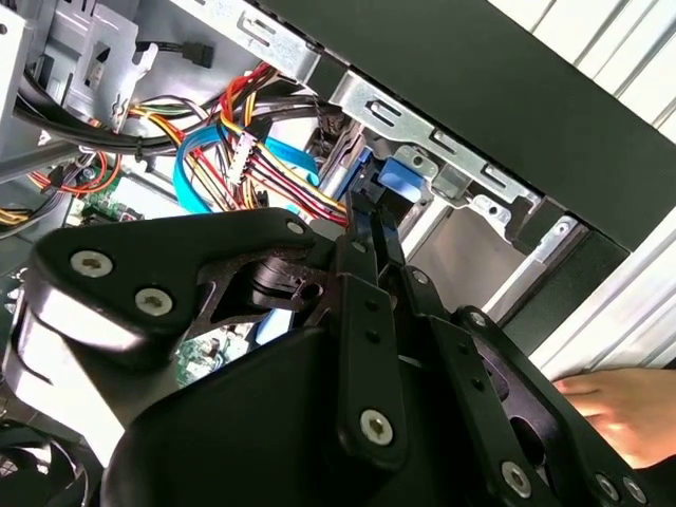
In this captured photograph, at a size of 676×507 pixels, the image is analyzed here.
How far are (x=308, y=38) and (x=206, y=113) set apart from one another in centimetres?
16.3

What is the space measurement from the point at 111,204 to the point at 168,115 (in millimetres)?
84

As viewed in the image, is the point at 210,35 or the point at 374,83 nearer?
the point at 374,83

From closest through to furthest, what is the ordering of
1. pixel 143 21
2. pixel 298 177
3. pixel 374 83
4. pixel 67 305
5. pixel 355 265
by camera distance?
pixel 67 305, pixel 355 265, pixel 374 83, pixel 298 177, pixel 143 21

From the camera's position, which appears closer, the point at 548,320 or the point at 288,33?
the point at 288,33

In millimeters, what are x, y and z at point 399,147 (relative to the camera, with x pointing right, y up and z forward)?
(23, 38, 153)

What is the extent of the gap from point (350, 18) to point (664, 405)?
1.386 feet

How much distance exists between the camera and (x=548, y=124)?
135mm

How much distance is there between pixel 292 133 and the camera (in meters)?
0.306

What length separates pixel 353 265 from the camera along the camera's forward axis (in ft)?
0.361

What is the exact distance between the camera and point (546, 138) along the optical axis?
0.137m

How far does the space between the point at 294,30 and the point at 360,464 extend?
122 millimetres

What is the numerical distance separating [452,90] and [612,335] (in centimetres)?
35.1

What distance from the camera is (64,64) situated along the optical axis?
28.1 cm

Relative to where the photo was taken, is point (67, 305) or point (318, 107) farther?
point (318, 107)

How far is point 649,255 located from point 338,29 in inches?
13.74

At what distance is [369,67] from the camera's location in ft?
0.423

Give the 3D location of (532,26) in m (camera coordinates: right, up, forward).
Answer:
(0.133, 0.152, 0.280)

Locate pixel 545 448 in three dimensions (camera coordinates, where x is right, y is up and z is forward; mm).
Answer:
(47, -44, 93)

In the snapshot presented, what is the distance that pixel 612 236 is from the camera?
0.149m

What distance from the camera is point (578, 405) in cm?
36.6

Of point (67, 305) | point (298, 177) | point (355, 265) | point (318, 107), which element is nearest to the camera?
point (67, 305)

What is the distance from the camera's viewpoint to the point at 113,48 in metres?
0.232
